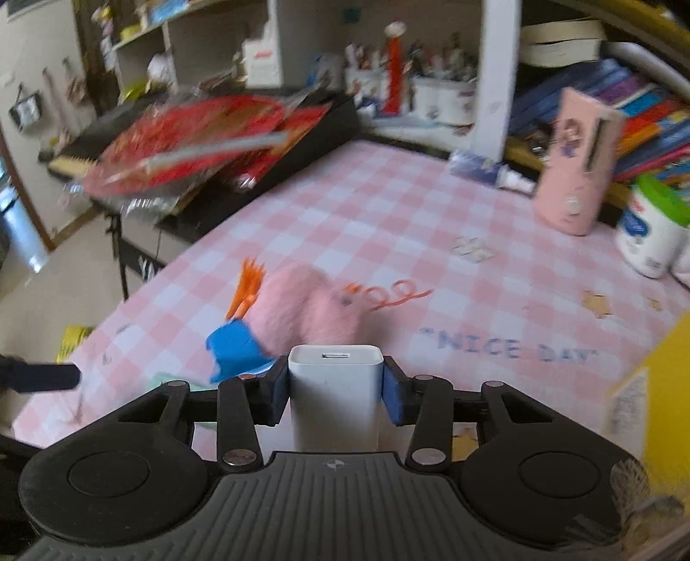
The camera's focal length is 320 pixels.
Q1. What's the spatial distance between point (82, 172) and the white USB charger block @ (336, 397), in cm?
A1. 73.5 cm

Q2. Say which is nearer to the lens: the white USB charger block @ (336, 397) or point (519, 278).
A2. the white USB charger block @ (336, 397)

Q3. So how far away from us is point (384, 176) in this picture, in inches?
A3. 15.4 in

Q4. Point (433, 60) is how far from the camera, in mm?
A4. 488 mm

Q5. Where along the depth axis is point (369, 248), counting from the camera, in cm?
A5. 29.2 cm

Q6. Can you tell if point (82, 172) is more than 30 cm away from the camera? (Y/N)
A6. Y

